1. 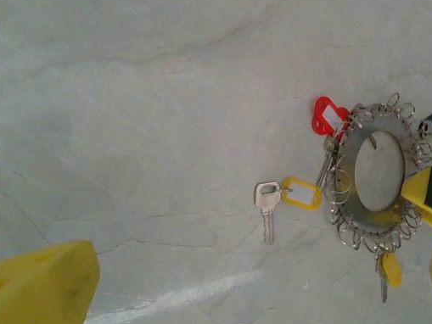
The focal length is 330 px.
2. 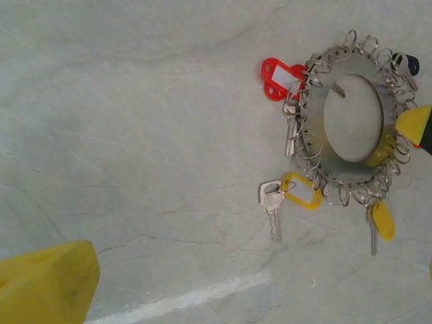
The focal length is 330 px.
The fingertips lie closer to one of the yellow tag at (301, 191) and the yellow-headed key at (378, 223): the yellow tag.
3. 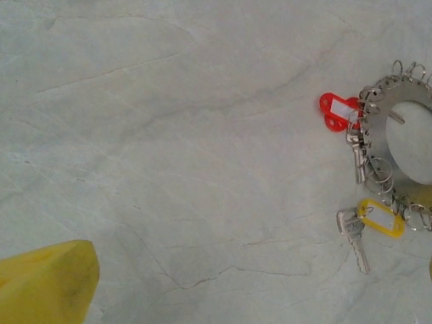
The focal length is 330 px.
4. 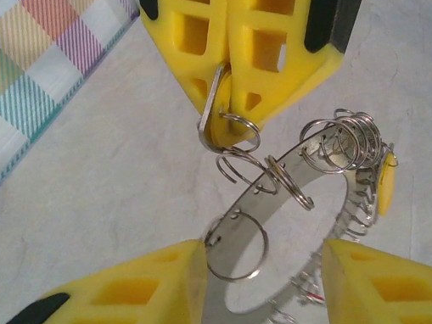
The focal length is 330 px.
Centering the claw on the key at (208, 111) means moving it 14 mm to the left and 40 mm up.
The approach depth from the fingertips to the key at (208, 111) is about 9 mm.
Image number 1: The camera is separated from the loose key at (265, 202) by 273 mm.
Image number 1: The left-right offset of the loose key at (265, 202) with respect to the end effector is 4 mm to the right.
